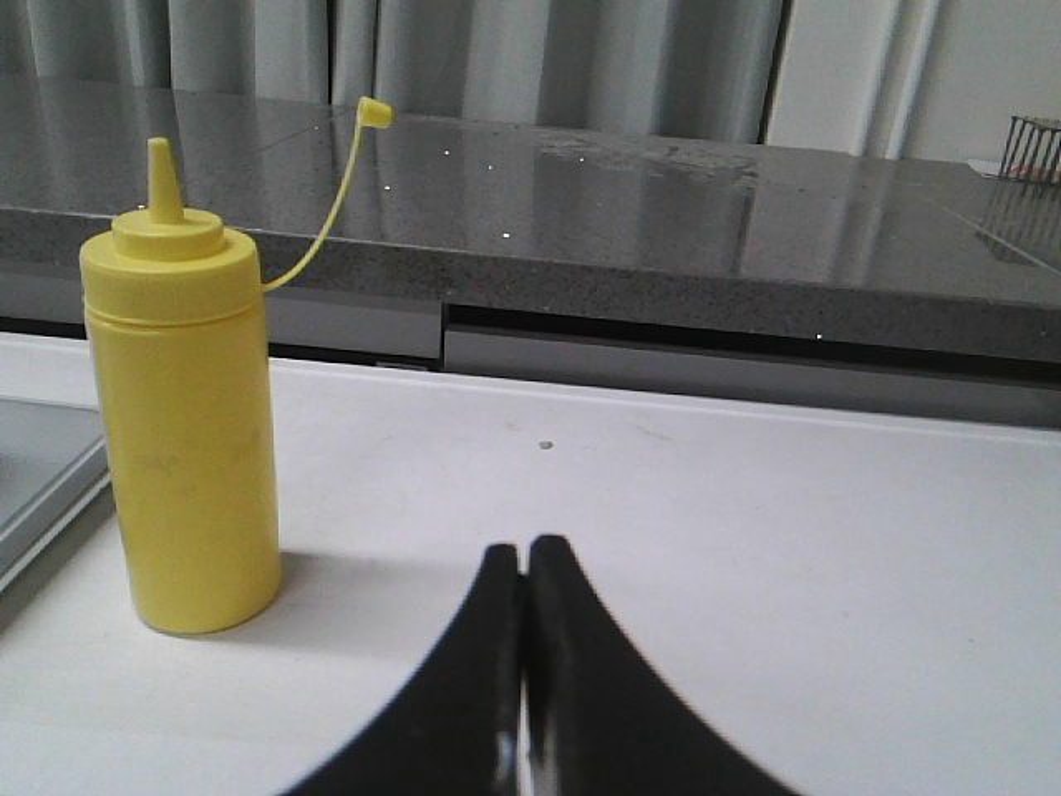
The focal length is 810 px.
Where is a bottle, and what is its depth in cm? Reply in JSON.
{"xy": [174, 302], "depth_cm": 28.5}
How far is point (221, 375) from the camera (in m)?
0.303
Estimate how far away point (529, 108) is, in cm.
111.9
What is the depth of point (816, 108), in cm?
108.2
